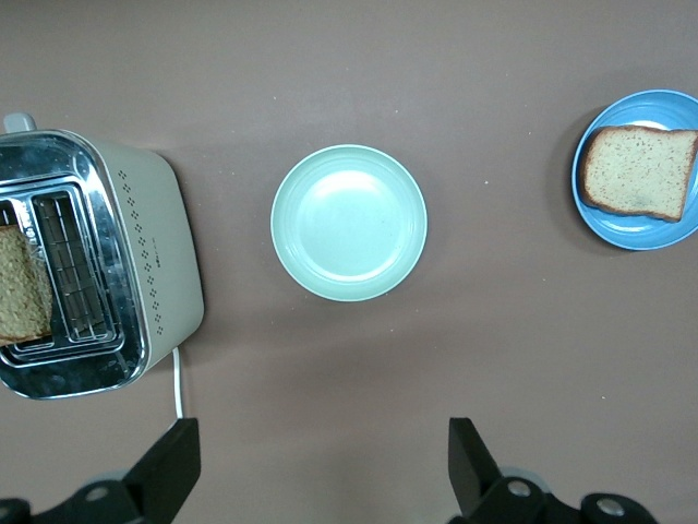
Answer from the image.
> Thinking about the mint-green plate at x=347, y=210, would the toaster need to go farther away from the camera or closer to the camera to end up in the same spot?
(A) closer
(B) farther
B
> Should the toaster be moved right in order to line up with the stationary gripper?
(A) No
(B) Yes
B
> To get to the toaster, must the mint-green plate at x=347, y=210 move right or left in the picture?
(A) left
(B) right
A
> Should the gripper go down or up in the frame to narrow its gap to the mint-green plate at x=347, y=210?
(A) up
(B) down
A
